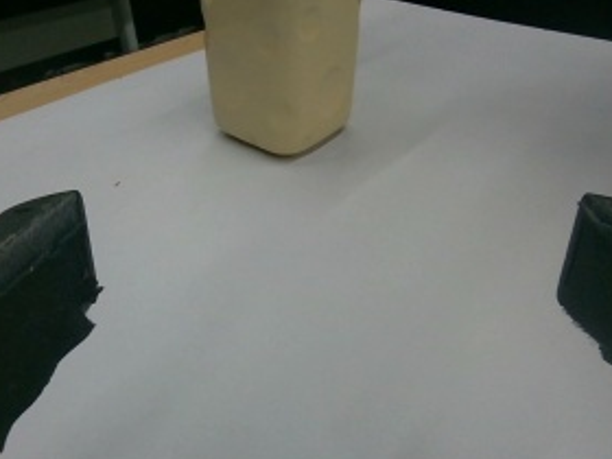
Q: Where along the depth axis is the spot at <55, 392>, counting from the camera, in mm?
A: 188 millimetres or so.
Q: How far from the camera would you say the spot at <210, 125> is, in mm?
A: The depth is 365 millimetres.
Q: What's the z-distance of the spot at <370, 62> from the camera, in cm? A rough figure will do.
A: It's 47 centimetres away.
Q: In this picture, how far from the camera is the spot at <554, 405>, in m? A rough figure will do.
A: That's 0.19 metres.
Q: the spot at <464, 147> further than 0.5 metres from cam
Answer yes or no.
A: No.
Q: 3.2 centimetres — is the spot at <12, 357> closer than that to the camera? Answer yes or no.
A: No.
